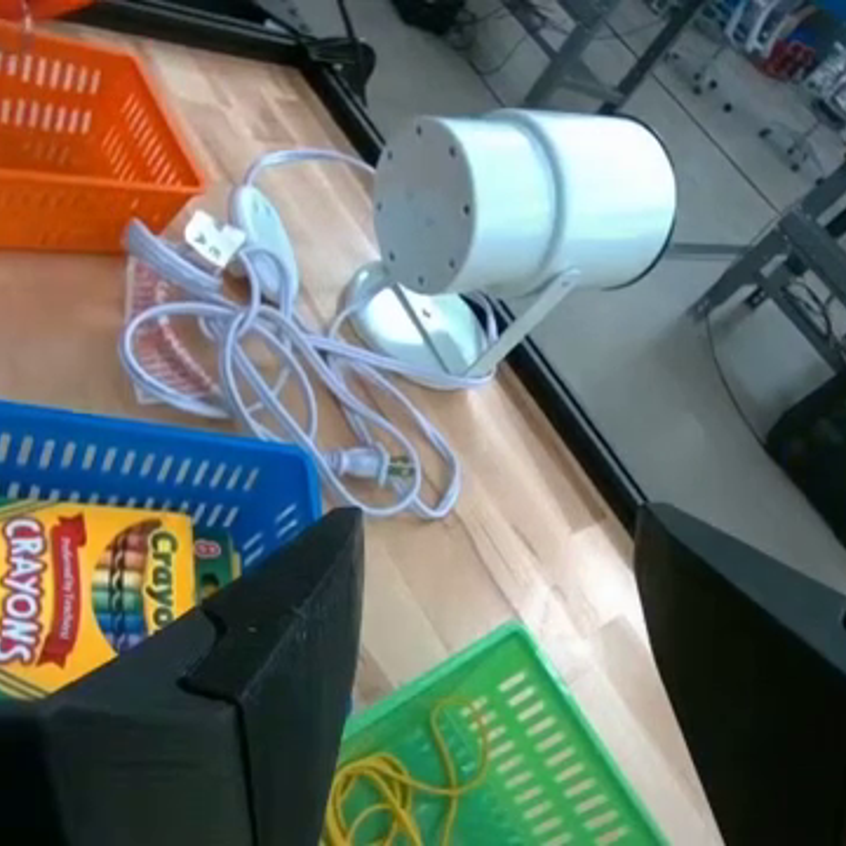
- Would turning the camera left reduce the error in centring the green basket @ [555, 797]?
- No.
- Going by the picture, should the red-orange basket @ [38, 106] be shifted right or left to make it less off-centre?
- Right.
